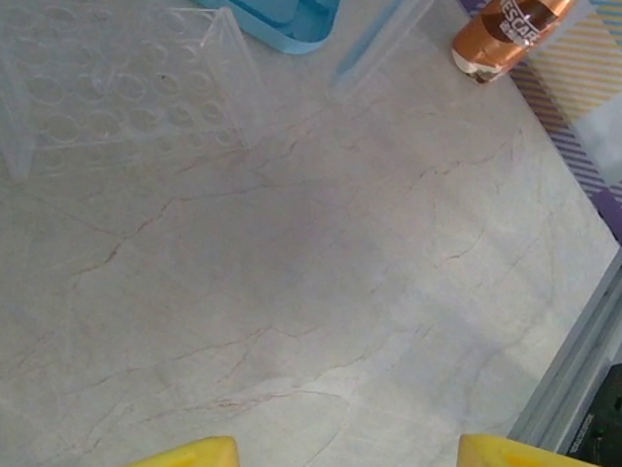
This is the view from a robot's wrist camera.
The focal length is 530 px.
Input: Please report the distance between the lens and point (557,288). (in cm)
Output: It's 44.8 cm away.
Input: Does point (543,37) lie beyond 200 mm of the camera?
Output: Yes.
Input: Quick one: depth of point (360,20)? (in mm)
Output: Maybe 444 mm.
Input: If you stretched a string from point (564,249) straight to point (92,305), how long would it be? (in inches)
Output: Around 16.1 in.
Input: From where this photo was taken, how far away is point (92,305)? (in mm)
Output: I'd estimate 248 mm.
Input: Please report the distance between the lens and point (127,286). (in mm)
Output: 259 mm.
